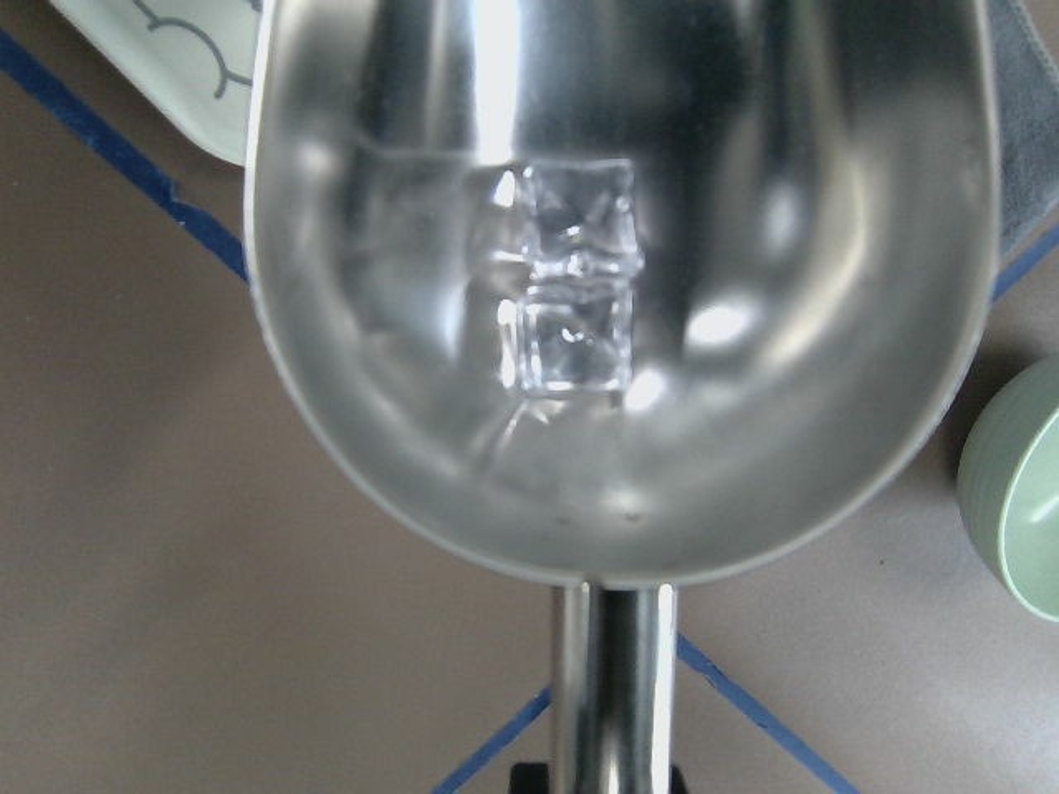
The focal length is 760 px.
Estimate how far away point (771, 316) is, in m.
0.121
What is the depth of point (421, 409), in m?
0.115
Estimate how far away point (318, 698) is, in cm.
33.9
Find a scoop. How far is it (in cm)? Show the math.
Pixel: (622, 280)
Edge pixels: (295, 397), (950, 397)
Span in pixels = 950 − 295 = 655 px
True span ≈ 9.9 cm
Depth = focal length × true span / span in pixels = 760 × 9.9 / 655 = 11.5 cm
